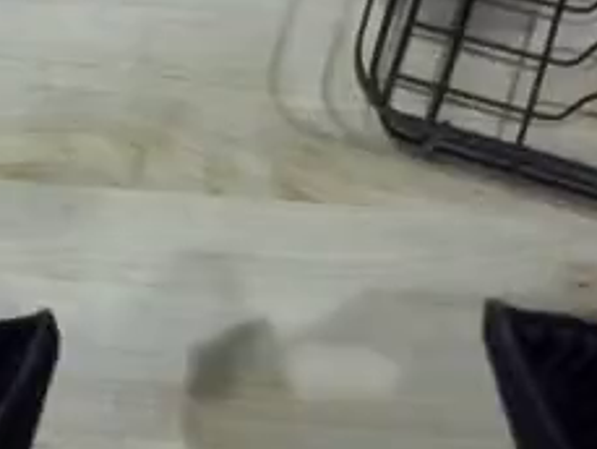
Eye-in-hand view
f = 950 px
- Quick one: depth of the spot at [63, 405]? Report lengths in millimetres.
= 438
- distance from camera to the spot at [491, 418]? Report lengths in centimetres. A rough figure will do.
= 44
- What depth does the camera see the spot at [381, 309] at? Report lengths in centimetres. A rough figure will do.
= 45
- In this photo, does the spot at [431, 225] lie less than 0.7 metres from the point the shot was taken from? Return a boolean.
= True
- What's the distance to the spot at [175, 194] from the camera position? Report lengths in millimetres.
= 456
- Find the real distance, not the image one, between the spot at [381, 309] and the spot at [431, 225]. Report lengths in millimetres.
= 47
